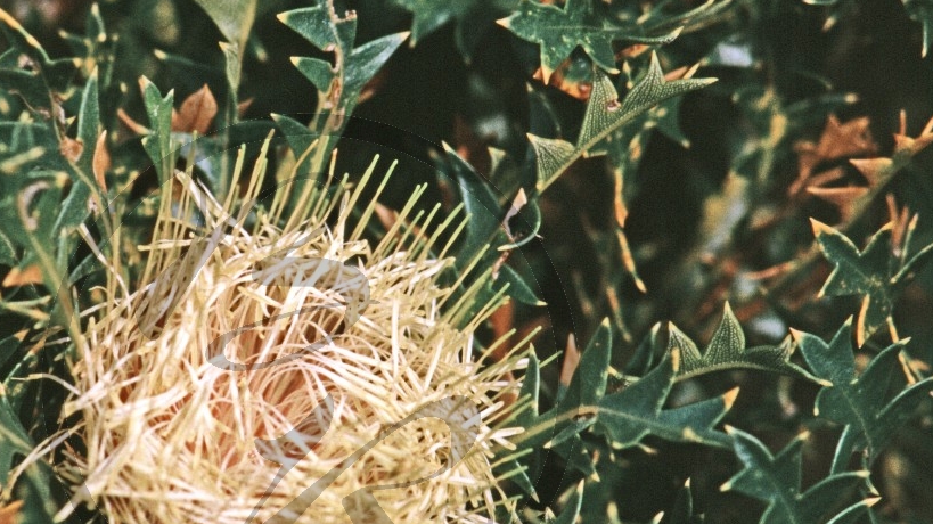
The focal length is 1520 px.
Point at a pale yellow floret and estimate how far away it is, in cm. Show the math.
Location: (222, 417)
Edge pixels: (83, 335), (497, 466)
Size in pixels = sqrt((497 - 83)**2 + (466 - 335)**2) = 434 px
Actual size ~ 4.7 cm
Depth = focal length * actual size / size in pixels = 1520 * 4.7 / 434 = 16.5 cm
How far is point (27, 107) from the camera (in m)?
0.171
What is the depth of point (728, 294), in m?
0.200
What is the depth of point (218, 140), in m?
0.175
